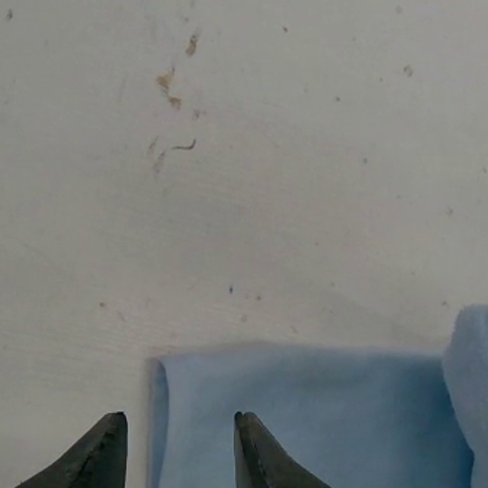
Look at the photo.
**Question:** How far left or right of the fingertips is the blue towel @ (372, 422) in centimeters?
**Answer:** Right by 11.1 cm

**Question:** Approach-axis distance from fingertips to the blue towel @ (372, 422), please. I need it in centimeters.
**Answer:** 11.7 cm

